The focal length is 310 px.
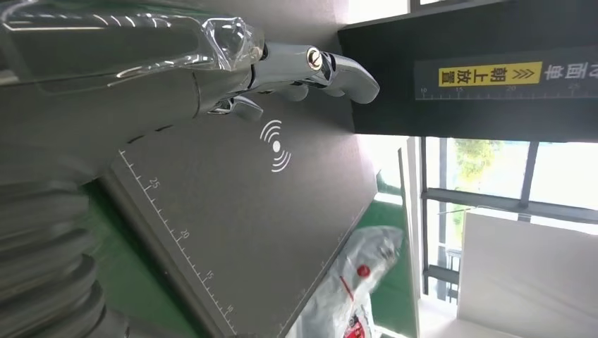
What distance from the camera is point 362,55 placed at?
1.167 feet

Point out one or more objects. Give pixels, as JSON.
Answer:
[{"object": "package", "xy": [352, 281]}, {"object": "platform", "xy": [247, 211]}]

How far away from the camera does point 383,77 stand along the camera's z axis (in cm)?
35.6
